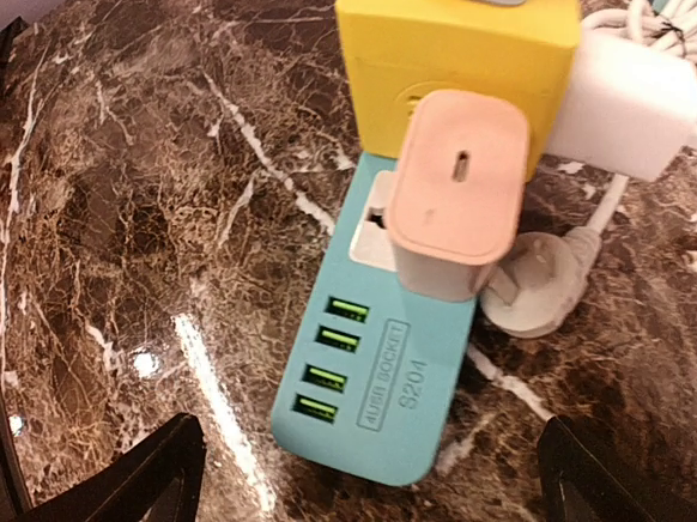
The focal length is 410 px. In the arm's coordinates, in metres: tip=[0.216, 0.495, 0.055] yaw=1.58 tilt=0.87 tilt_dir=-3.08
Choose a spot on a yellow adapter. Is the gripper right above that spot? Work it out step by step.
Yellow adapter: at (416, 40)
Where the gripper would land: (376, 440)
Error right in the image ≈ 0.014 m
Error up in the image ≈ 0.087 m
Image right, in the arm's axes = (cos(yaw), sin(yaw)) = (cos(1.58), sin(1.58)) = (-0.009, 1.000)
Image up, in the arm's axes = (-sin(yaw), cos(yaw)) = (-1.000, -0.009)
Move = error right · image right + error up · image up = 0.014 · (-0.009, 1.000) + 0.087 · (-1.000, -0.009) = (-0.087, 0.013) m
Goal = tip + move = (0.216, 0.495) + (-0.087, 0.013) = (0.129, 0.508) m
Length of the move = √((-0.087)² + 0.013²) = 0.088 m
Lined up (within 0.02 m)? 0.088 ≥ 0.02, so no
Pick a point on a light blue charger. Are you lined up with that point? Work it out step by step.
Light blue charger: at (365, 390)
Where the gripper would land: (376, 440)
Error right in the image ≈ -0.003 m
Error up in the image ≈ 0.014 m
Image right, in the arm's axes = (cos(yaw), sin(yaw)) = (cos(1.58), sin(1.58)) = (-0.009, 1.000)
Image up, in the arm's axes = (-sin(yaw), cos(yaw)) = (-1.000, -0.009)
Move = error right · image right + error up · image up = -0.003 · (-0.009, 1.000) + 0.014 · (-1.000, -0.009) = (-0.014, -0.003) m
Goal = tip + move = (0.216, 0.495) + (-0.014, -0.003) = (0.202, 0.492) m
Length of the move = √((-0.014)² + (-0.003)²) = 0.014 m
Lined up (within 0.02 m)? 0.014 < 0.02, so yes
